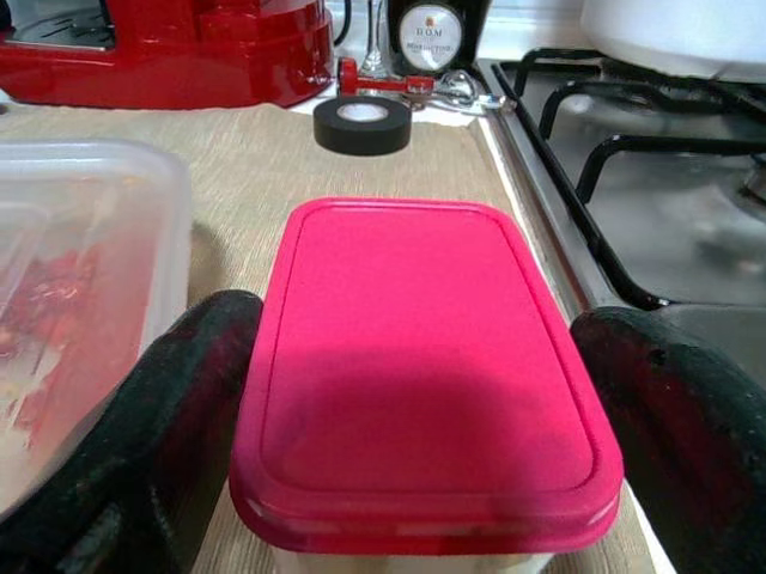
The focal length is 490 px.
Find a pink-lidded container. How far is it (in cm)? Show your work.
Location: (424, 431)
Opposite edges: (247, 386), (591, 386)
Apparent span = 591 - 247 = 344 px
Real span ≈ 5.6 cm
Depth = focal length * real span / apparent span = 490 * 5.6 / 344 = 8.0 cm
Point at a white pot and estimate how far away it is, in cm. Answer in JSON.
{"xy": [711, 38], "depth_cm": 31.9}
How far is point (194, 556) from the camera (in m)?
0.068
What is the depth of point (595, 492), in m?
0.065
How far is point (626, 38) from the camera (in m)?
0.350
